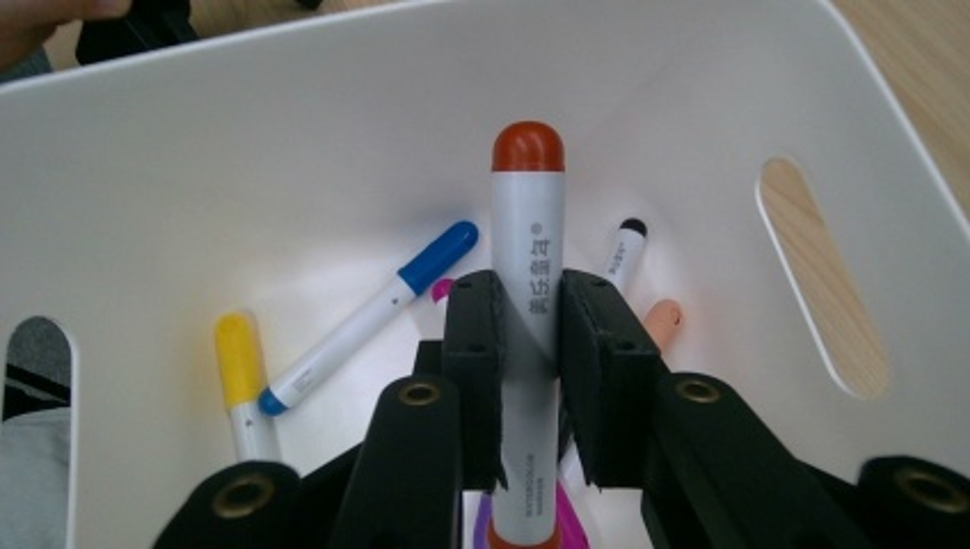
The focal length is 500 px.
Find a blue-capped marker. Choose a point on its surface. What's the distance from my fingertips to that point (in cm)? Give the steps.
Where the fingertips would meet: at (523, 303), depth ≈ 11.2 cm
Blue-capped marker: at (447, 250), depth ≈ 24.9 cm
Forward = object depth - fingertip depth = 24.9 - 11.2 = 13.7 cm
Right of the fingertips ≈ -2.7 cm
Down from the fingertips ≈ -1.8 cm
Straight-line distance = √(forward² + right² + down²) = √(13.7² + (-2.7)² + (-1.8)²) = 14.1 cm
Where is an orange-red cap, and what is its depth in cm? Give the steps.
Location: (527, 152)
Edge pixels: (495, 146), (561, 146)
Span in the image = 561 - 495 = 66 px
True span ≈ 1.4 cm
Depth = focal length × true span / span in the image = 500 × 1.4 / 66 = 10.6 cm
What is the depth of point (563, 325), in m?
0.103
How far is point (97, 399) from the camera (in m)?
0.173
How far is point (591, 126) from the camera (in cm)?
20.8
